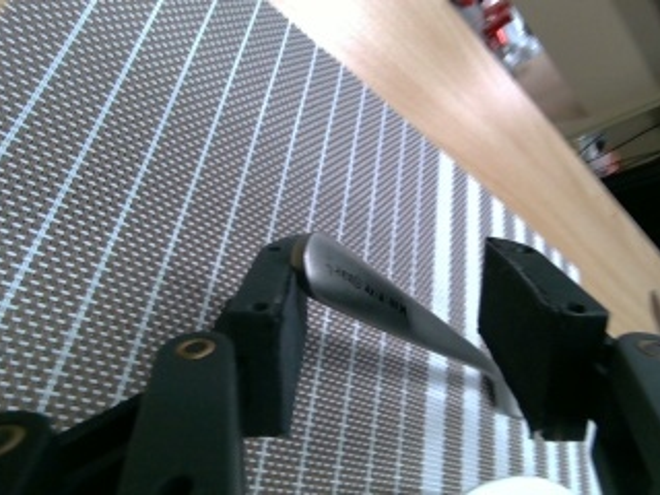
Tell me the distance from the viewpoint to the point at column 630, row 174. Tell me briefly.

Looks like 135.0 centimetres.

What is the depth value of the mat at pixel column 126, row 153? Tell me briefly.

Roughly 11.2 centimetres from the viewpoint.

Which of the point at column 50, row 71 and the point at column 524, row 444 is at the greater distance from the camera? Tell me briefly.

The point at column 524, row 444 is more distant.

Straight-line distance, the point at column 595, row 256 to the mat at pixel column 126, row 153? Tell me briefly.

Around 32.3 centimetres, point to point.

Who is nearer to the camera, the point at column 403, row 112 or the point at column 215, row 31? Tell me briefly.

That's the point at column 215, row 31.

